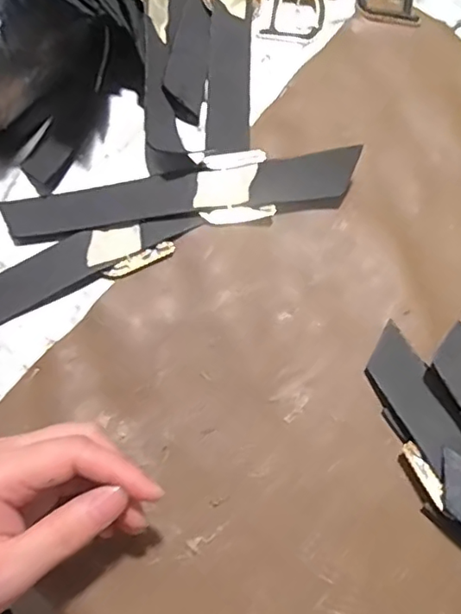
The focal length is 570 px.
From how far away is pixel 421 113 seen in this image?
0.404 metres

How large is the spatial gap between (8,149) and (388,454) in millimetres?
312

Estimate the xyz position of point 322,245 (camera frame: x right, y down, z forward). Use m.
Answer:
(0.059, -0.039, 0.364)

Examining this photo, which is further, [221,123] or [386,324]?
[221,123]

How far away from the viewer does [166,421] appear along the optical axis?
0.330 metres

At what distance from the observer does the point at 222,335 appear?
0.346 meters

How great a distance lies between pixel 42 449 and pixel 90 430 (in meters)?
0.025

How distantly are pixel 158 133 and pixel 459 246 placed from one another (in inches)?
8.45

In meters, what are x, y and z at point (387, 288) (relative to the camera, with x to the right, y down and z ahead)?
(0.099, -0.012, 0.359)

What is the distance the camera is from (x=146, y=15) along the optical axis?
367 mm

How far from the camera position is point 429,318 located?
0.355 meters

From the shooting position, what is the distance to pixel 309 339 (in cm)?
34.7

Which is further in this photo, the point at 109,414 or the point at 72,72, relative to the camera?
the point at 72,72

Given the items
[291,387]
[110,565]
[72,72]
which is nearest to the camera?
[110,565]

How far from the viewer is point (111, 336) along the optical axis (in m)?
0.344

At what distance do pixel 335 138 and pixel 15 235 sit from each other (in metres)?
0.223

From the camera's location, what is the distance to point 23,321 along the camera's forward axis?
344 mm

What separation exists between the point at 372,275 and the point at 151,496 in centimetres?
19.2

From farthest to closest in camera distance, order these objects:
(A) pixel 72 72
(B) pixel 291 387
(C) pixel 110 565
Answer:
(A) pixel 72 72, (B) pixel 291 387, (C) pixel 110 565

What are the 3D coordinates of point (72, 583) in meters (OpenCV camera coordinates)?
(-0.084, 0.147, 0.303)

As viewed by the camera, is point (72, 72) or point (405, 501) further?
point (72, 72)

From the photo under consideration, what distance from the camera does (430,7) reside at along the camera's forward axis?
42.5cm

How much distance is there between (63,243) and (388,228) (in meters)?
0.211
